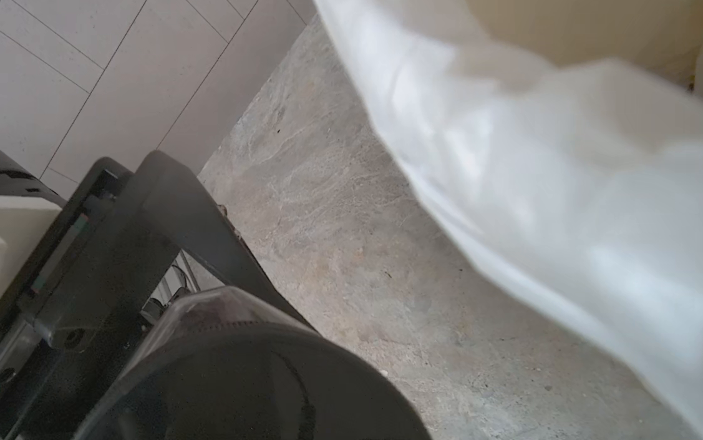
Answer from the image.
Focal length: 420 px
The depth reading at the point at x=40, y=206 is 120 mm.
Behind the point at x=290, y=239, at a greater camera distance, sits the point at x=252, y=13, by 150 mm.
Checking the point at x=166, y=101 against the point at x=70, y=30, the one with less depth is the point at x=70, y=30.
